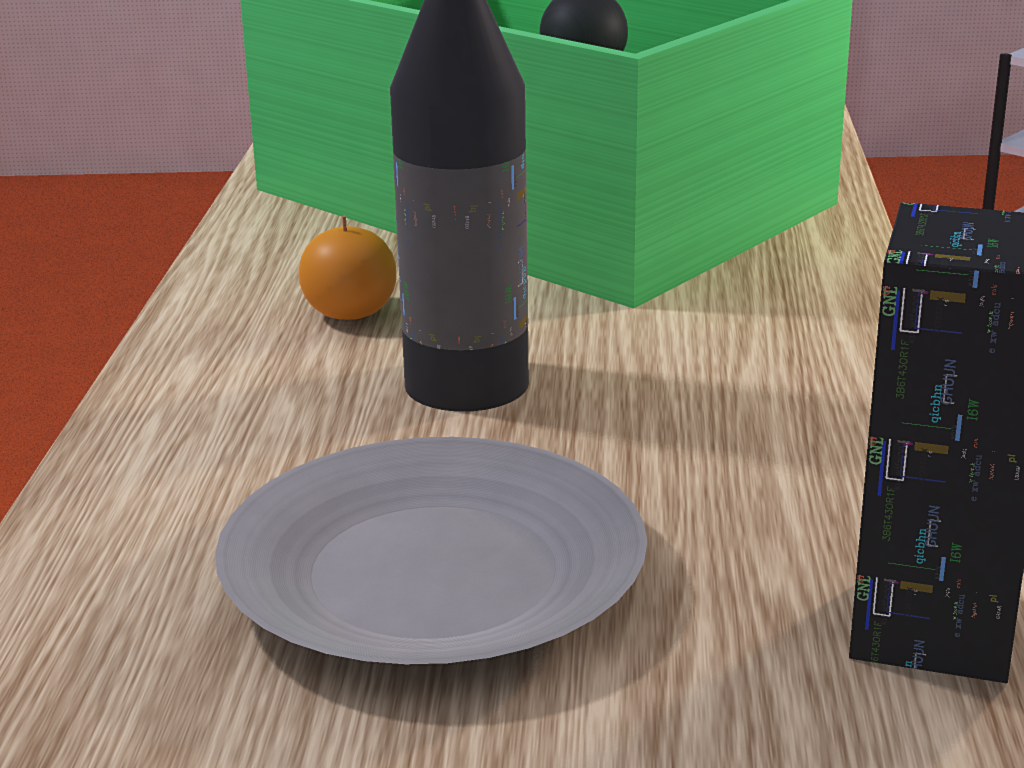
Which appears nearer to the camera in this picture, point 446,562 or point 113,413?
point 446,562

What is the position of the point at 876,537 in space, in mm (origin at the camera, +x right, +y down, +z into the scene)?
(159, 67, 727)

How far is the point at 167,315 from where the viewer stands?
3.677 feet

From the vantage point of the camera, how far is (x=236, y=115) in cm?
400.0

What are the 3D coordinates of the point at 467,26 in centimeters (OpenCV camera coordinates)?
(-2.4, -19.3, 90.4)

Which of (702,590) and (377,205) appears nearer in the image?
(702,590)

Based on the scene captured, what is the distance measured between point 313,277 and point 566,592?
364 millimetres

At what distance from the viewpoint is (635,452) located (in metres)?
0.94

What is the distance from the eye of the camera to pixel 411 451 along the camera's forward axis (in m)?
0.90

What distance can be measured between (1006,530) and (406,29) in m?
0.62

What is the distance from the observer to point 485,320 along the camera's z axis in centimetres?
96.3

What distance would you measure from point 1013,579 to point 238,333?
0.56 metres

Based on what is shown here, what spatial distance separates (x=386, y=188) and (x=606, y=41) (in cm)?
19.5

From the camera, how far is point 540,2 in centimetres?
140.9

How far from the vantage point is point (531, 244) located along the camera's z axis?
1.16 metres

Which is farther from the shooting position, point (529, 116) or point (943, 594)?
point (529, 116)

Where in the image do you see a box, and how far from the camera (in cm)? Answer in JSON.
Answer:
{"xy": [945, 448], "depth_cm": 70.0}

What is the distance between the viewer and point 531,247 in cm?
116.2
